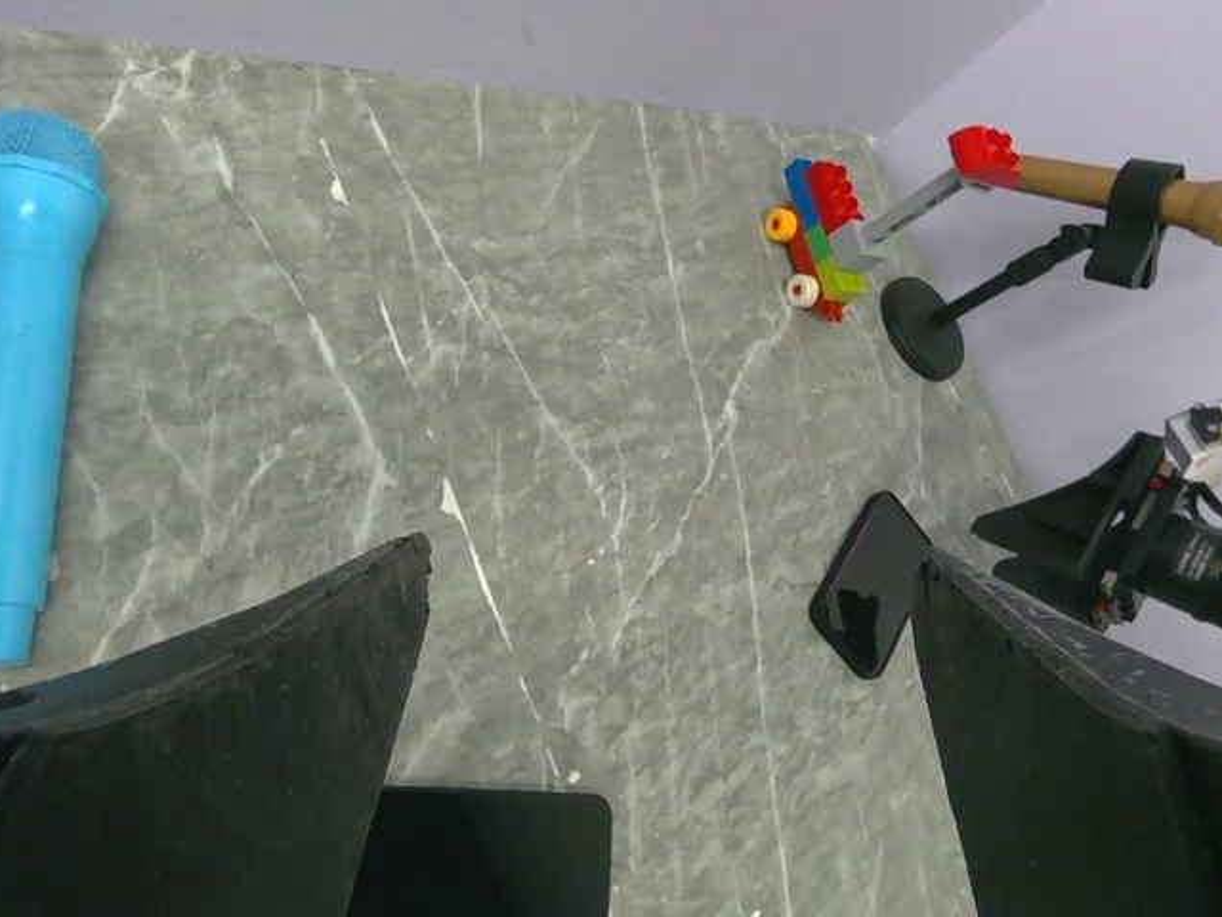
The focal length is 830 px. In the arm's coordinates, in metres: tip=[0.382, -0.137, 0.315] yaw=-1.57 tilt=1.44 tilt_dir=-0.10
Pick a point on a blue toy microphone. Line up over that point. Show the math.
Blue toy microphone: at (16, 383)
Spot straight below the gripper: (289, 774)
Error right in the picture: about -0.143 m
Error up in the picture: about 0.127 m
Picture right, in the arm's axes = (cos(yaw), sin(yaw)) = (cos(-1.57), sin(-1.57)) = (0.001, -1.000)
Picture up, in the arm's axes = (-sin(yaw), cos(yaw)) = (1.000, 0.001)
Move = error right * picture right + error up * picture up = -0.143 * (0.001, -1.000) + 0.127 * (1.000, 0.001) = (0.127, 0.143) m
New position = tip + move = (0.382, -0.137) + (0.127, 0.143) = (0.509, 0.006) m
Length of the move = sqrt(0.127^2 + 0.143^2) = 0.191 m
Lined up before the move (within 0.02 m)? 0.191 >= 0.02, so no
